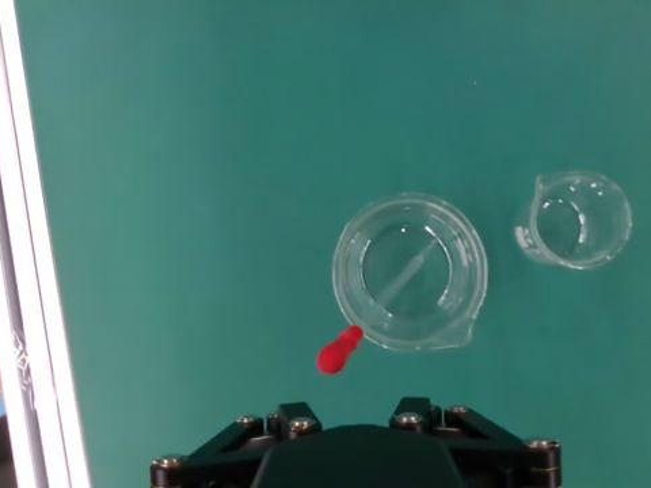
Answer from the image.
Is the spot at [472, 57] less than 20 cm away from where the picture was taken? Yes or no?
no
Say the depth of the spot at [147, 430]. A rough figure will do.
Around 47 cm.
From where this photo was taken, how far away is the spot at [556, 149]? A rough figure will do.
44 cm or so.
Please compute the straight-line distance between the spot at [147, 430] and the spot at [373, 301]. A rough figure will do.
It's about 19 cm.
